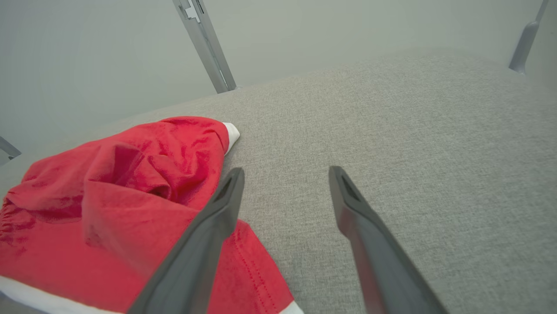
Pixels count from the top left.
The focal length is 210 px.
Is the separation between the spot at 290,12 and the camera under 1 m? yes
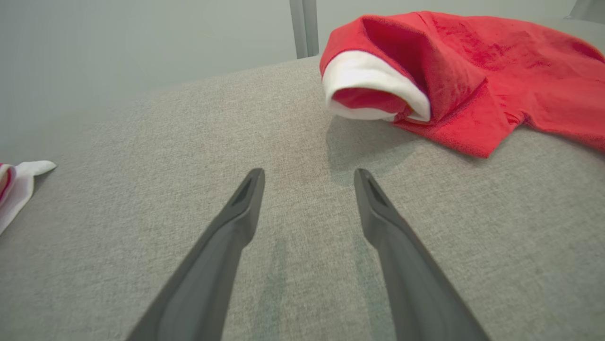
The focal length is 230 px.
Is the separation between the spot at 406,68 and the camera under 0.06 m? no
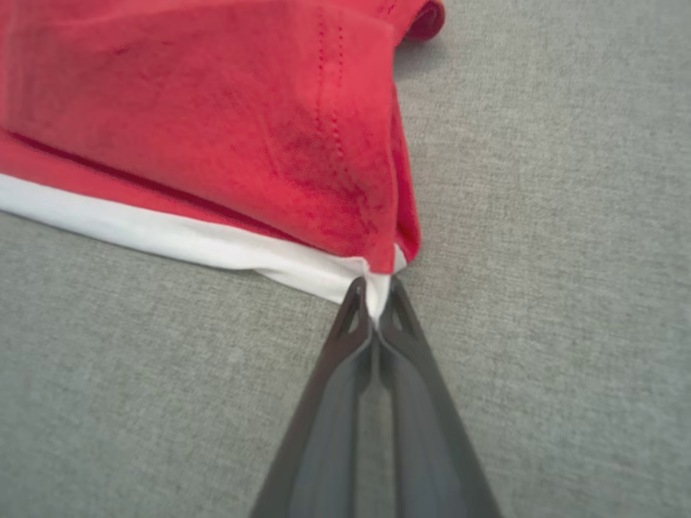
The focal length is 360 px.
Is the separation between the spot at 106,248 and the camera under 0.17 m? yes
